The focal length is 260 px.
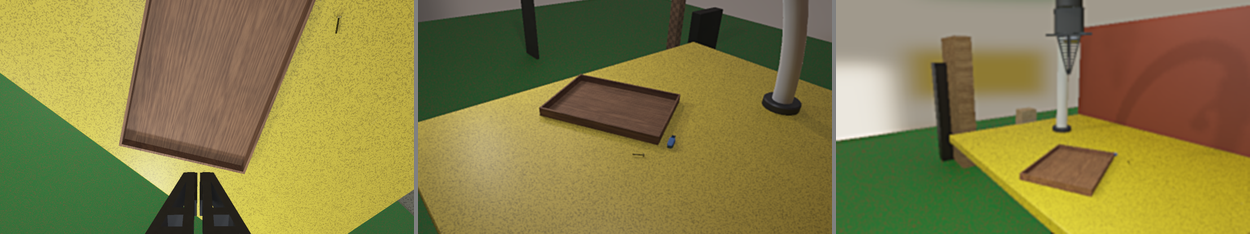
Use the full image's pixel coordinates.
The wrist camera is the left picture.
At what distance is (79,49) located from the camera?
35.5 cm

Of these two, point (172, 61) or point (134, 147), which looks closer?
point (172, 61)

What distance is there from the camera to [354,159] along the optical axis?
44.2cm

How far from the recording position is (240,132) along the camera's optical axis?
410 mm

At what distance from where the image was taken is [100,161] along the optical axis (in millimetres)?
1491

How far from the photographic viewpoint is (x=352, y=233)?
1.79m

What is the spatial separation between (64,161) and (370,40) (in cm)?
157.0

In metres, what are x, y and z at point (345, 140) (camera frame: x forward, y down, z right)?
(0.427, 0.039, 0.228)

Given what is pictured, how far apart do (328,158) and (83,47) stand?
415 mm

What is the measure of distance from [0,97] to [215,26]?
144.6 cm

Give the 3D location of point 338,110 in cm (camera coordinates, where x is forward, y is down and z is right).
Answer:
(40.6, -1.1, 20.5)

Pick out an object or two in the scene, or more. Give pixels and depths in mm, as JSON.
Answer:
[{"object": "tray", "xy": [209, 77], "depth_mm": 374}, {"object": "bolt", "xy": [337, 23], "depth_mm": 352}]

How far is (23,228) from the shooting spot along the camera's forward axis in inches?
65.13

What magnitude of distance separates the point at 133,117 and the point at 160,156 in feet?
0.27

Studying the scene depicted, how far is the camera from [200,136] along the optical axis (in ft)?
1.35

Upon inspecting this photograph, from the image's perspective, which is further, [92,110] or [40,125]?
[40,125]

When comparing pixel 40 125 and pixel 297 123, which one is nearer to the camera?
pixel 297 123

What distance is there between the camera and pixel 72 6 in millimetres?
334
